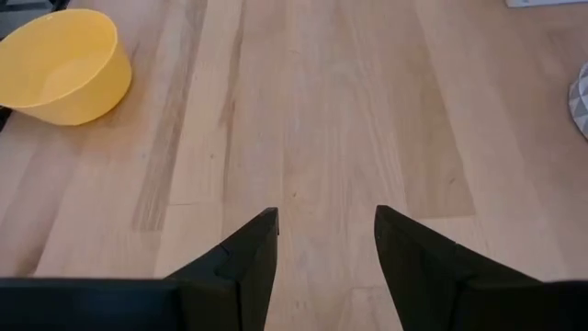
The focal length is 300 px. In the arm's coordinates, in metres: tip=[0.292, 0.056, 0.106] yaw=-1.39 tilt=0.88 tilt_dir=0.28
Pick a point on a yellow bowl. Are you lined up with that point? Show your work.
Yellow bowl: pixel (66, 74)
Spot straight below the gripper: (330, 273)
Error right in the picture ≈ -0.262 m
Error up in the picture ≈ 0.200 m
Picture right, in the arm's axes = (cos(yaw), sin(yaw)) = (cos(-1.39), sin(-1.39)) = (0.180, -0.984)
Picture up, in the arm's axes = (-sin(yaw), cos(yaw)) = (0.984, 0.180)
Move = error right × picture right + error up × picture up = -0.262 × (0.180, -0.984) + 0.200 × (0.984, 0.180) = (0.150, 0.294) m
Goal = tip + move = (0.292, 0.056) + (0.150, 0.294) = (0.442, 0.350) m
Length of the move = √(0.150² + 0.294²) = 0.330 m
Lined up (within 0.02 m)? 0.330 ≥ 0.02, so no
